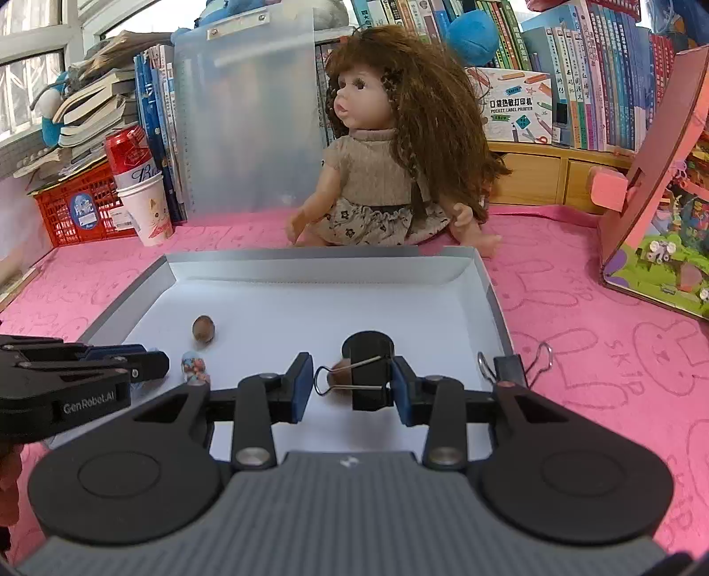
### How much distance separates the camera from the black binder clip near (370, 383)?
Along the camera's viewing axis, the black binder clip near (370, 383) is 143 millimetres out.

### By how much does the camera's distance to pixel (236, 183) exceed its distance to pixel (499, 121)?
The distance from the camera to pixel (236, 183) minus the distance to pixel (499, 121) comes out to 89 millimetres.

### How far does pixel (514, 145) sit from the black binder clip near (370, 383)?
The real-world distance between the black binder clip near (370, 383) and pixel (514, 145) is approximately 359 millimetres.

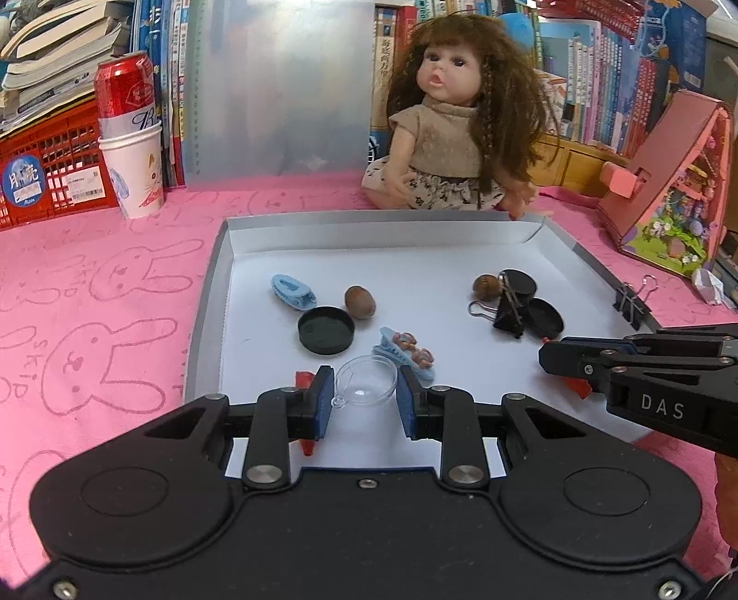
### How much distance separates the camera from the grey tray near (209, 294)?
Along the camera's viewing axis, the grey tray near (209, 294) is 183 millimetres out.

### By how much does the camera's distance to pixel (458, 236) exceed its distance to pixel (247, 313)?
The distance from the camera to pixel (458, 236) minus the distance to pixel (247, 313) comes out to 84 millimetres.

### How far does the pink desk near (93, 285) sit from pixel (306, 406)?
The real-world distance between pixel (306, 406) and the pink desk near (93, 285) is approximately 245 millimetres.

